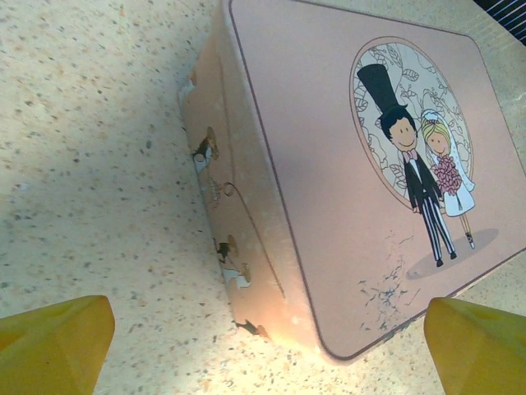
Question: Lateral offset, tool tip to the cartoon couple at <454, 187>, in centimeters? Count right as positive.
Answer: +11.8

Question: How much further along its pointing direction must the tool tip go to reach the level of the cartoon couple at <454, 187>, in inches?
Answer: 4.6

